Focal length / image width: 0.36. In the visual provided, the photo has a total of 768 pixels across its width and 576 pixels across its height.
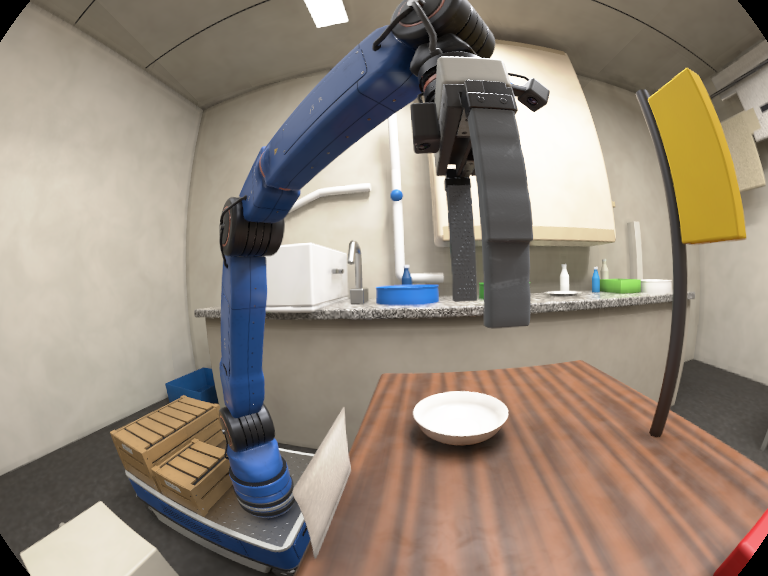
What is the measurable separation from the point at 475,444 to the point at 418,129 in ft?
1.566

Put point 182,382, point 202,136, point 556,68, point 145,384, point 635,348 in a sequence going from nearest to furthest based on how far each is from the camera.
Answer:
1. point 635,348
2. point 556,68
3. point 145,384
4. point 182,382
5. point 202,136

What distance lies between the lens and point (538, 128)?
146.4cm

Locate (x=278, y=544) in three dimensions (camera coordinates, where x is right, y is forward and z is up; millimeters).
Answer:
(-305, 505, -742)

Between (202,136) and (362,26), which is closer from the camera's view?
(362,26)

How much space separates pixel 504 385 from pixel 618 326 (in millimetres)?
1159

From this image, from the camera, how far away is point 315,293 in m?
1.322

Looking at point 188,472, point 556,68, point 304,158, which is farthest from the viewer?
point 556,68

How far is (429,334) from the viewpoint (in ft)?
4.319

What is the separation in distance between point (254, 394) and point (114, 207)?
2.163 meters

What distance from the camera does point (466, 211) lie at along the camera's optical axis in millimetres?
263

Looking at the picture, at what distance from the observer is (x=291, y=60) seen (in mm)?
1801

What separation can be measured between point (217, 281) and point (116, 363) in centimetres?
121.8

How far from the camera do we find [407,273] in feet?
5.785

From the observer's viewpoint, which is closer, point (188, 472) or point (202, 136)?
point (188, 472)

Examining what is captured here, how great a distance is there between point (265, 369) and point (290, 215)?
1261 mm

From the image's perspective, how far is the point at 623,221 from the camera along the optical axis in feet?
5.726

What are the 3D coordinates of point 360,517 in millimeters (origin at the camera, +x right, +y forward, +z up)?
(-30, 261, -289)

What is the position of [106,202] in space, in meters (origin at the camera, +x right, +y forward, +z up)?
(-2.155, 1.274, 0.664)

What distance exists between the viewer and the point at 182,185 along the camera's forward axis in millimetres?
2143

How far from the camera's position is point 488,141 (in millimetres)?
121

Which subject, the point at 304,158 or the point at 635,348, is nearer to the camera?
the point at 304,158

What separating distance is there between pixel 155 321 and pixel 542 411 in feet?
9.049
